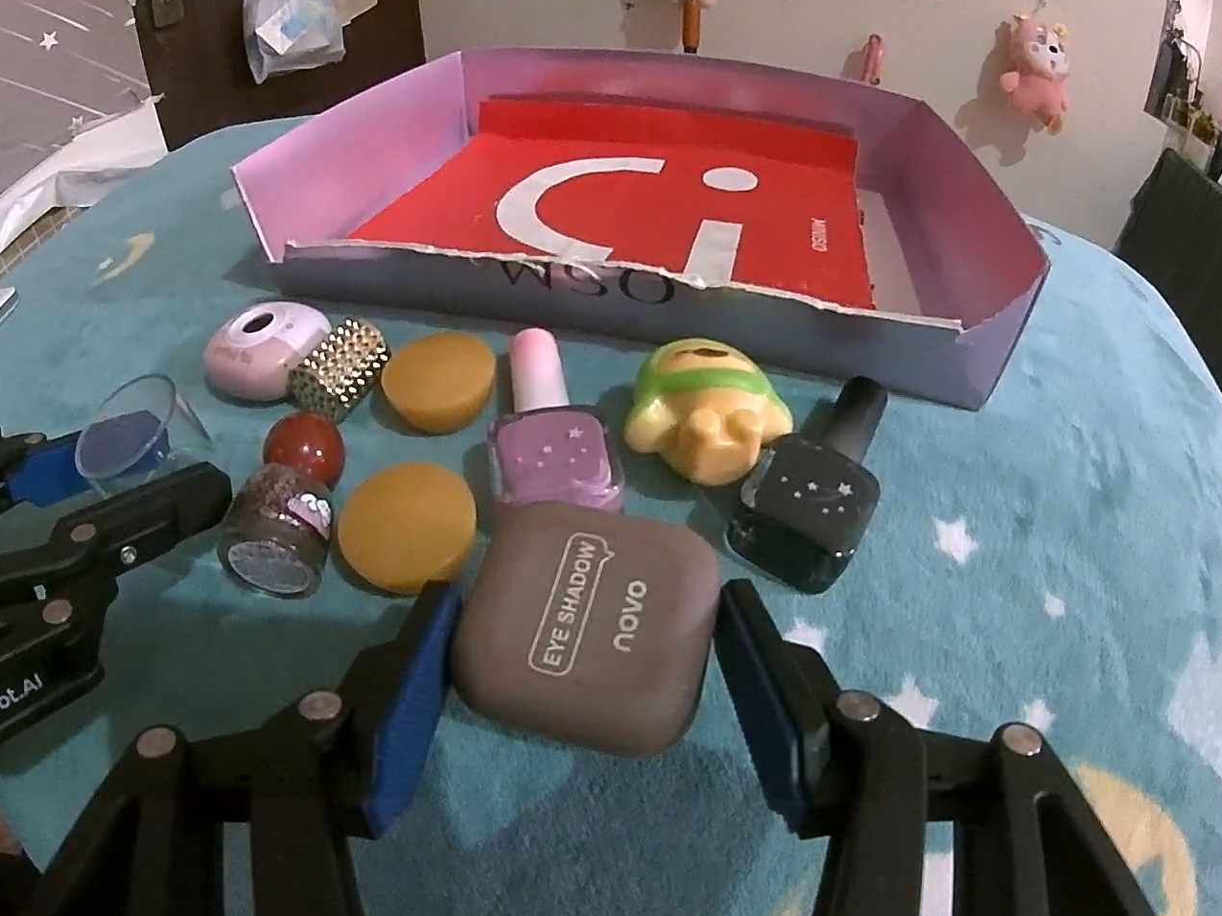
Q: Gust hitting the black bottle at [805, 507] on its centre-facing side: would it move left or right in the photo?
A: right
Q: Rebuilding this photo as paper cutout layers, should the brown compact at [581, 642] be placed in front of the purple bottle at [549, 451]?
A: yes
Q: If this photo were rotated a quarter turn anticlockwise, which part would the box at [954, 265] end up in, top or bottom?
A: top
Q: If the arm picks up objects in order from the right of the image to the left, which does it grab first, the black bottle at [805, 507] or the purple bottle at [549, 451]?
A: the black bottle
